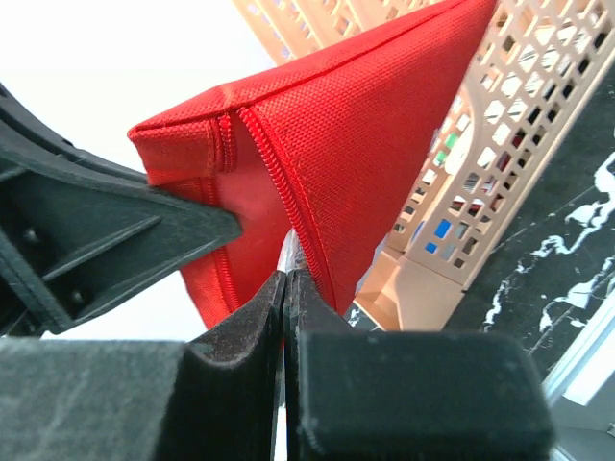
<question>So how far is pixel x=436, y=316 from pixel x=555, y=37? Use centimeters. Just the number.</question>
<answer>22.9</answer>
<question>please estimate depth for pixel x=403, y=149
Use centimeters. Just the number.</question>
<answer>16.0</answer>
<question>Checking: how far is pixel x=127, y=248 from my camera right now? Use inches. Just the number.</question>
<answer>6.3</answer>
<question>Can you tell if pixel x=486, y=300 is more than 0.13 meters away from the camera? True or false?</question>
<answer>True.</answer>
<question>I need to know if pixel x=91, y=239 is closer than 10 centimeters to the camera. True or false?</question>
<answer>False.</answer>
